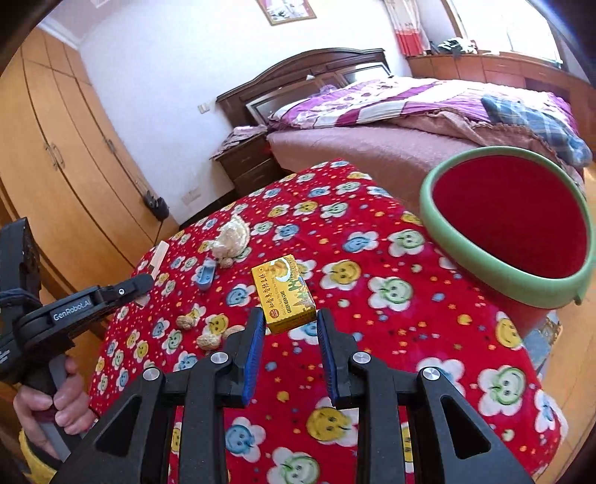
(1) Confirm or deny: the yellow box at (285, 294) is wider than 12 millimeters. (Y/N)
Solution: Y
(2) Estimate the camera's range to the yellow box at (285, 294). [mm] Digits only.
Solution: 121
